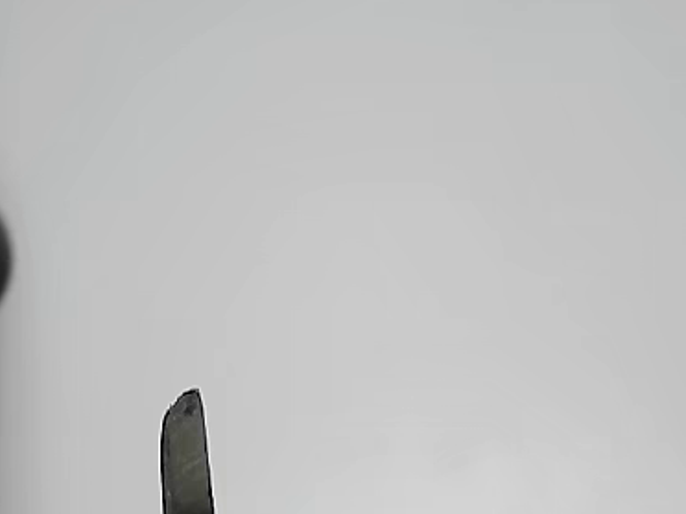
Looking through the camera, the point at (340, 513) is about 27.5 centimetres away.
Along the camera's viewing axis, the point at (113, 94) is 33.5 centimetres out.
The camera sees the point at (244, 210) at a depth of 31.3 centimetres.
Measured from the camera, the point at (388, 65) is 32.7 centimetres away.
